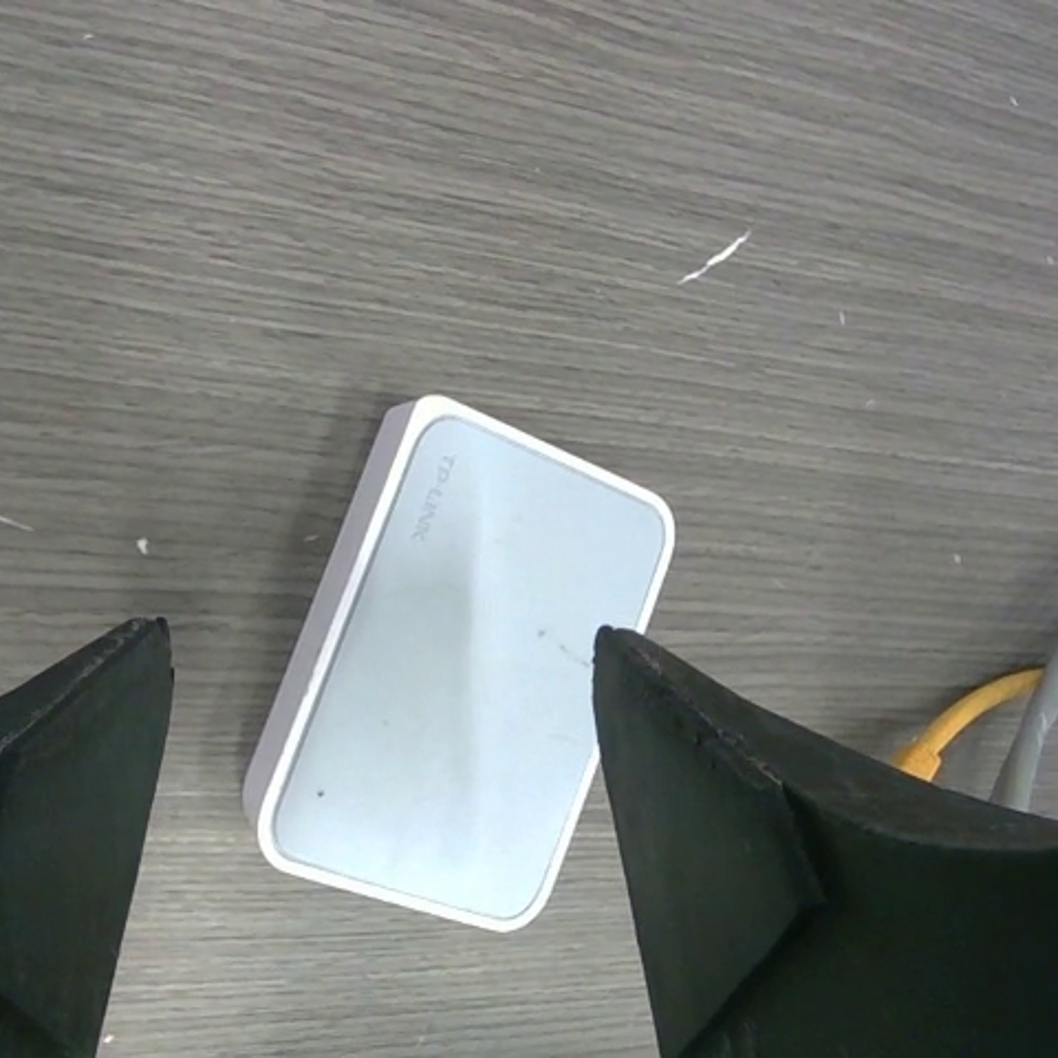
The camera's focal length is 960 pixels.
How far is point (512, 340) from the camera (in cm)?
22.8
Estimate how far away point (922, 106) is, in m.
0.26
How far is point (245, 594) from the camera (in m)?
0.21
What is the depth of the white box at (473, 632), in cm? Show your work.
Actual size ≈ 10.2 cm
Opposite edges: (375, 895), (544, 443)
Size in pixels = √((544 - 375)² + (895 - 443)²) = 483 px
Distance = focal length × actual size / size in pixels = 960 × 10.2 / 483 = 20.3 cm
